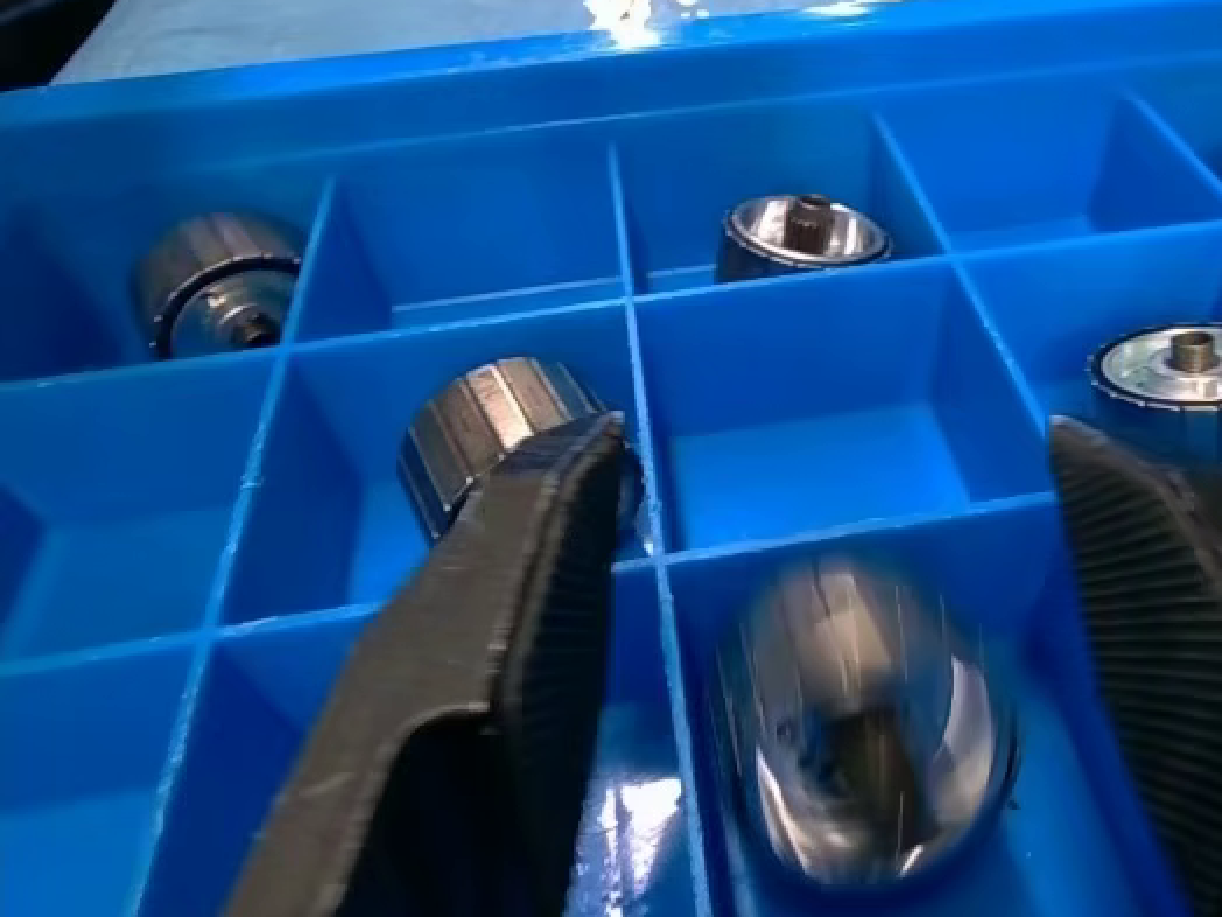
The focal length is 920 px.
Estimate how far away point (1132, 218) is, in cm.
19.4
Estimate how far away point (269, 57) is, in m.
0.30
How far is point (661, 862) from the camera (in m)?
0.12
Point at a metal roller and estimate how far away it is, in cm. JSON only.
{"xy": [866, 747], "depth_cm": 10.5}
